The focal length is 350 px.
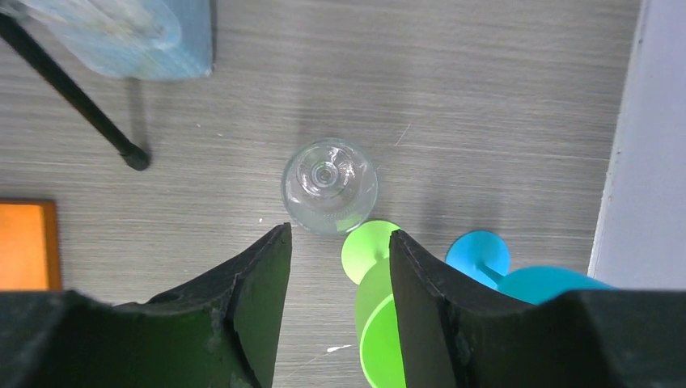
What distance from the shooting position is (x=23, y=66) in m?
0.308

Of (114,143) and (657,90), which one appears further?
(657,90)

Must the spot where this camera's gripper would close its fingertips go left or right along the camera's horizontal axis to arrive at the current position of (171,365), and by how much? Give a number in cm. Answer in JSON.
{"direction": "left", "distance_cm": 2.4}

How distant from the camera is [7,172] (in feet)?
1.048

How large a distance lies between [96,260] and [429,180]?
343 millimetres

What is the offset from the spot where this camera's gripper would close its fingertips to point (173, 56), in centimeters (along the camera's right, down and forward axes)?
(-13.1, -12.5, 12.2)

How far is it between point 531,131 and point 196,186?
34.9 cm

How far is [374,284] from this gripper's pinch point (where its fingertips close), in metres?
0.094

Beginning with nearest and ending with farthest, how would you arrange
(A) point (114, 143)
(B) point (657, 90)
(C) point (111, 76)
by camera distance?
(A) point (114, 143)
(C) point (111, 76)
(B) point (657, 90)

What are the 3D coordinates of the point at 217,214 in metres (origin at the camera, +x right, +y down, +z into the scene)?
(-0.127, 0.019, 0.347)

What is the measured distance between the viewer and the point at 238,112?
1.098 ft

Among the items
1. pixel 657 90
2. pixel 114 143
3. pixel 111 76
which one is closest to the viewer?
pixel 114 143

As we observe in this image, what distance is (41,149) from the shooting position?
1.049 feet

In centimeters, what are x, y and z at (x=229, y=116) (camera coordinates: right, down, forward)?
(-11.1, -7.5, 33.4)

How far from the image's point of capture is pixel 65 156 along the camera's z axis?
0.323 m

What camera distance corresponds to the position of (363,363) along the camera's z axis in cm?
20.7

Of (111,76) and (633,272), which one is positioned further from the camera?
(633,272)

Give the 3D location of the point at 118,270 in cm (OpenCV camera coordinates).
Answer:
(-22.5, 7.5, 34.4)

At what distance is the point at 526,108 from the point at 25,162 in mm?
492

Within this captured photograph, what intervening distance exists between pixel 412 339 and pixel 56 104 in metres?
0.377

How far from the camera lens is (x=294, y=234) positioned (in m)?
0.358

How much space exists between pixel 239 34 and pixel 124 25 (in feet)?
0.365

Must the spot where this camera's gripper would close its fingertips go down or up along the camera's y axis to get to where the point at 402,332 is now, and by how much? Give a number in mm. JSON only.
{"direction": "down", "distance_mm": 28}

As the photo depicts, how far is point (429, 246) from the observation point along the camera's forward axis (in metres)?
0.377

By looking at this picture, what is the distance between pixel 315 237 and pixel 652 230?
359 mm

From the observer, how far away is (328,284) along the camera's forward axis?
0.371 m
